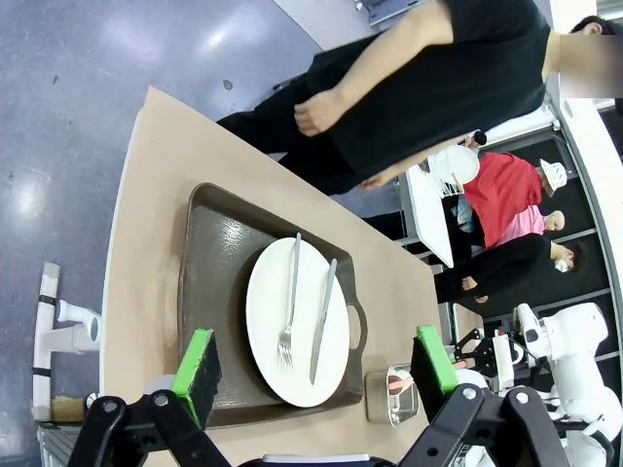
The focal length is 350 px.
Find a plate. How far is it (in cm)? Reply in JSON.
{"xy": [269, 289], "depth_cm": 47.6}
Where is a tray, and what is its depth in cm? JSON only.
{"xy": [230, 231], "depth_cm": 47.0}
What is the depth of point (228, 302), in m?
0.433
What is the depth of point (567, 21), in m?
2.244
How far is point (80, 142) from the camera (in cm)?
109.6
